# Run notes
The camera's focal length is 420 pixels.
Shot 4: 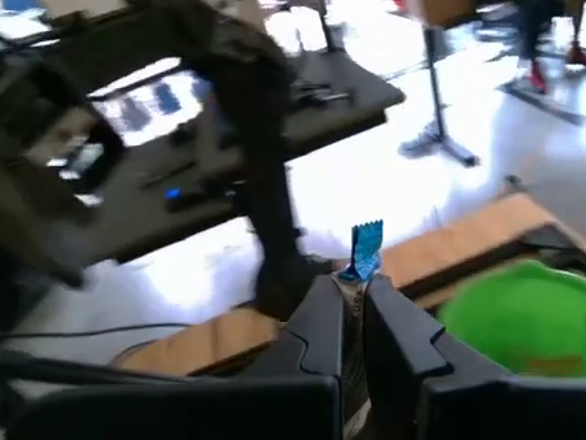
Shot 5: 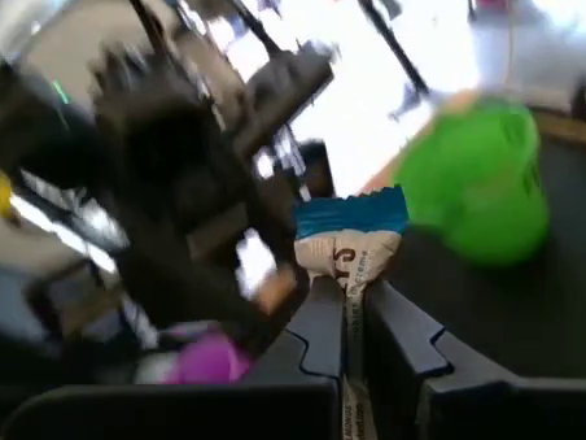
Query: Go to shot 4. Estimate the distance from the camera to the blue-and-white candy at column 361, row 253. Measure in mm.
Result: about 97 millimetres
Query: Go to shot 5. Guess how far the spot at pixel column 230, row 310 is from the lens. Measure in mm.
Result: about 195 millimetres
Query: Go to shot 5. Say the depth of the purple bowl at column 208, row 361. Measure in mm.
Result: about 579 millimetres
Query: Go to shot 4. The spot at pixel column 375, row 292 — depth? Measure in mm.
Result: about 92 millimetres
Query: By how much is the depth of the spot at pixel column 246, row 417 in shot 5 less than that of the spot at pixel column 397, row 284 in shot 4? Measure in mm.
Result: 600 millimetres
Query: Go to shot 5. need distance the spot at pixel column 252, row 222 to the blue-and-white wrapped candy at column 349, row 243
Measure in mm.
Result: about 148 millimetres
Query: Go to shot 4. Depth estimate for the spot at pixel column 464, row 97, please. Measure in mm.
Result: about 3111 millimetres
